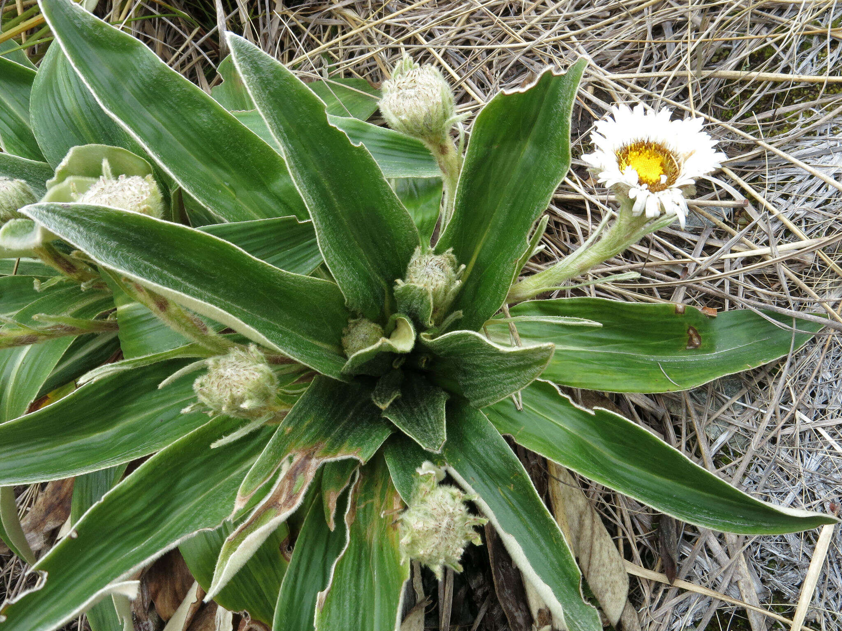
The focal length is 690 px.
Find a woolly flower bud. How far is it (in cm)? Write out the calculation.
Position in the image: (437, 522)
Opposite edges: (429, 463), (440, 577)
Size in the image = √((440 − 429)² + (577 − 463)²) = 115 px
Actual size ≈ 3.1 cm
Distance = focal length × actual size / size in the image = 690 × 3.1 / 115 = 18.6 cm
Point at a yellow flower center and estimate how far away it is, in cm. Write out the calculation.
Position in the image: (649, 163)
Opposite edges: (620, 149), (677, 177)
Size in the image = √((677 − 620)² + (177 − 149)²) = 64 px
Actual size ≈ 2.1 cm
Distance = focal length × actual size / size in the image = 690 × 2.1 / 64 = 22.6 cm
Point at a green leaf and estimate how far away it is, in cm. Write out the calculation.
Position in the image: (637, 464)
Opposite edges: (498, 404), (832, 522)
Size in the image = √((832 − 498)² + (522 − 404)²) = 354 px
Actual size ≈ 11.3 cm
Distance = focal length × actual size / size in the image = 690 × 11.3 / 354 = 22.0 cm
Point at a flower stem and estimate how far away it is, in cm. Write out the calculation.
Position in the image: (585, 255)
Opposite edges: (507, 302), (646, 216)
Size in the image = √((646 − 507)² + (302 − 216)²) = 163 px
Actual size ≈ 5.3 cm
Distance = focal length × actual size / size in the image = 690 × 5.3 / 163 = 22.4 cm
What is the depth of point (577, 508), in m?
0.265
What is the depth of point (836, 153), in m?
0.271
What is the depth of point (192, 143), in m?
0.227
